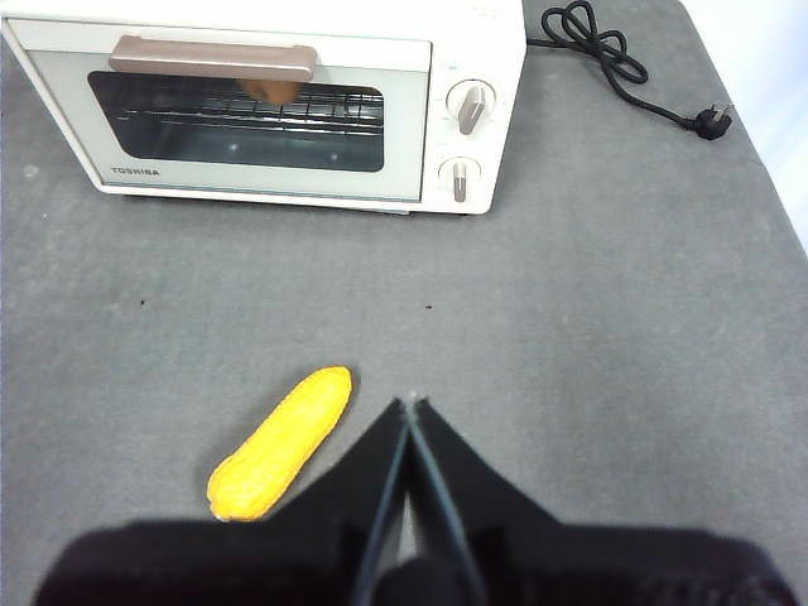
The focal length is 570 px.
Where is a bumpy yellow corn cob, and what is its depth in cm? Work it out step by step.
Pixel: (256, 474)
Opposite edges: (262, 422), (303, 463)
Apparent span = √((303 − 262)² + (463 − 422)²) = 58 px
True span ≈ 4.1 cm
Depth = focal length × true span / apparent span = 570 × 4.1 / 58 = 40.3 cm
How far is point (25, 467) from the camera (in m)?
0.412
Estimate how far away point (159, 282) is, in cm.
50.4
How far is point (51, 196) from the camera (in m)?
0.548
